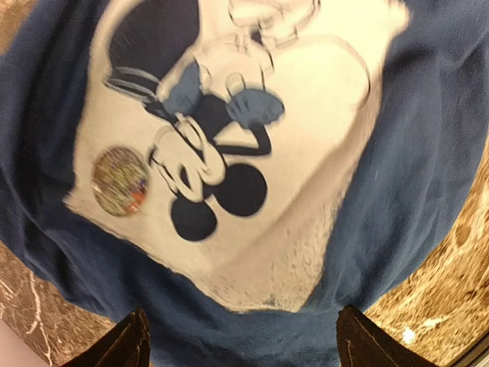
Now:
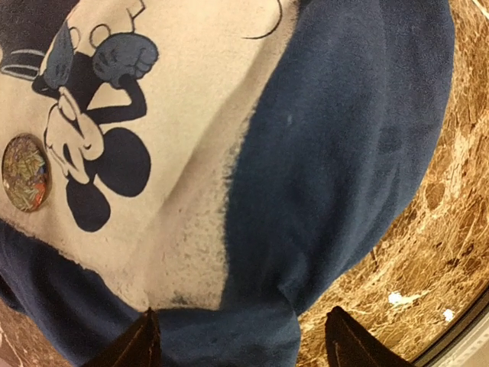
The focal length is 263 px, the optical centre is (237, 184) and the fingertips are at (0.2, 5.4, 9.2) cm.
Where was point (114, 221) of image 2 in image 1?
[221, 235]
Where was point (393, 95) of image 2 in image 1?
[441, 155]
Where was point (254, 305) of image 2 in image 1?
[320, 311]
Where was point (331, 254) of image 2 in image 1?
[384, 274]
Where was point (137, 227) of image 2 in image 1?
[241, 242]
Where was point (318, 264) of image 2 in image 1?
[372, 283]
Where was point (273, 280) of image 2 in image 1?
[336, 293]
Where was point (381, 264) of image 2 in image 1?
[414, 289]
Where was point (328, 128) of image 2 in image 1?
[395, 181]
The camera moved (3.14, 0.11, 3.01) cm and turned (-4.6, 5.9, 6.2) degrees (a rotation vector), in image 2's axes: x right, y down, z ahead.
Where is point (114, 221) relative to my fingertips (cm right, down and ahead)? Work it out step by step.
Match in image 1: (221, 235)
Lens distortion: too large to triangulate
Estimated depth: about 10.7 cm
Right of the camera: about -5.4 cm
Down from the camera: about 1.6 cm
From the fingertips = (right, down, depth) - fingertips = (-5.4, 1.6, 10.7) - (0.2, 5.4, 9.2) = (-5.6, -3.8, 1.5) cm
Between the fingers? no
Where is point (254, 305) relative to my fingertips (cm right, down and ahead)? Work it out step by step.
Match in image 1: (320, 311)
Lens distortion: too large to triangulate
Estimated depth: about 10.8 cm
Right of the camera: about 0.7 cm
Down from the camera: about 5.4 cm
From the fingertips = (right, down, depth) - fingertips = (0.7, 5.4, 10.8) - (0.2, 5.4, 9.2) = (0.5, 0.0, 1.6) cm
Between the fingers? maybe
